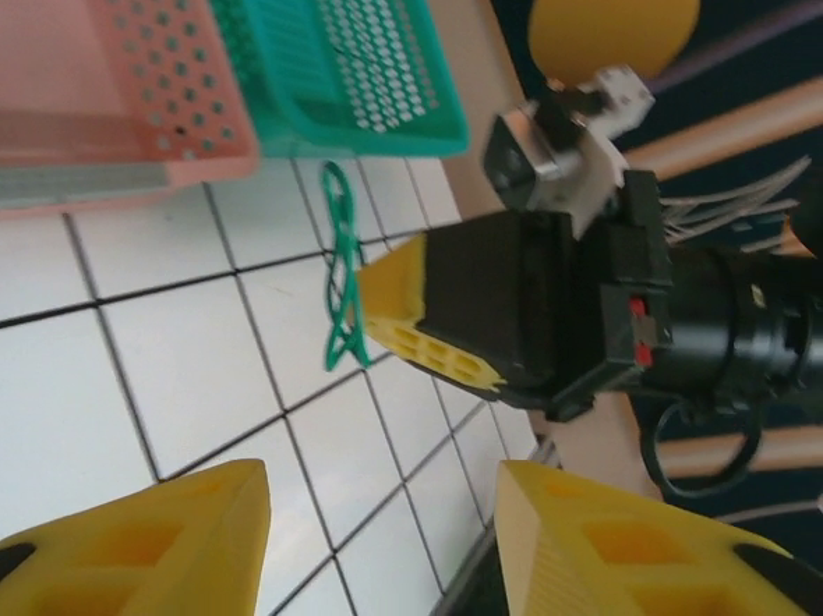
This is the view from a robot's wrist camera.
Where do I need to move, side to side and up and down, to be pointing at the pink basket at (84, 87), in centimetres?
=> left 17 cm and up 3 cm
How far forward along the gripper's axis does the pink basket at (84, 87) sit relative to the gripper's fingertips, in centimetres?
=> roughly 26 cm
